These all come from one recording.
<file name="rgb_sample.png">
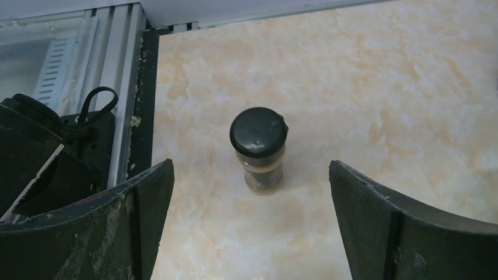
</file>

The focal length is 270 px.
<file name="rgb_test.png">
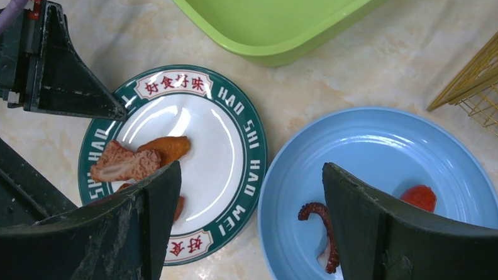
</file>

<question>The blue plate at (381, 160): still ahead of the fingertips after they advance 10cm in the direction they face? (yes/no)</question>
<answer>No.</answer>
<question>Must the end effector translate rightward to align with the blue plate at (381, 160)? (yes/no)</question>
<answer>Yes.</answer>
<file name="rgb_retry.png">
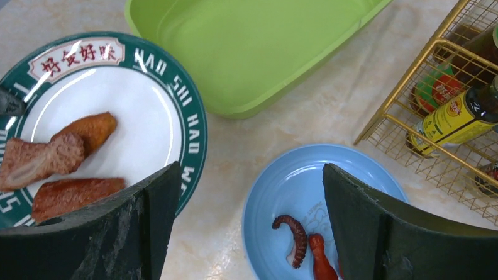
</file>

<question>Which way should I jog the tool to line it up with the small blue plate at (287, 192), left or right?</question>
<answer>Right.</answer>
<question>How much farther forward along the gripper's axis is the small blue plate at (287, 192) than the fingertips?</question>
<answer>8.6cm.</answer>
